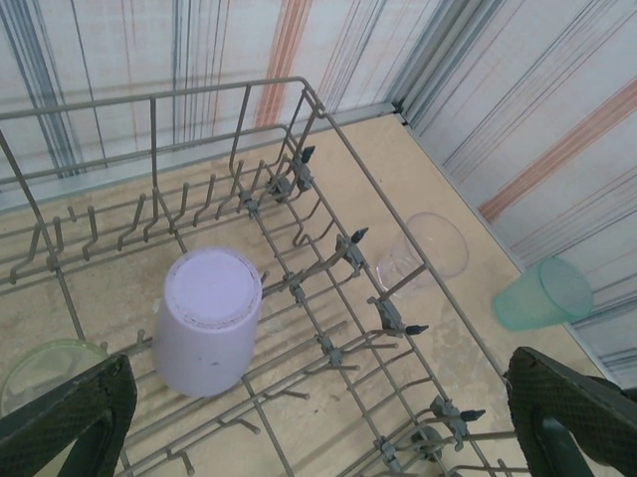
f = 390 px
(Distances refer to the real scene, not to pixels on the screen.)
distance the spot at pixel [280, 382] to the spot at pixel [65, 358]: 216 millimetres
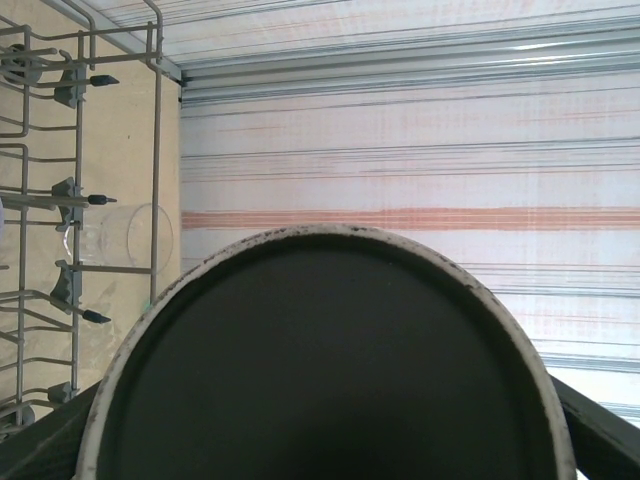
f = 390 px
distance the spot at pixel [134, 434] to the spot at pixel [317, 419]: 41 millimetres
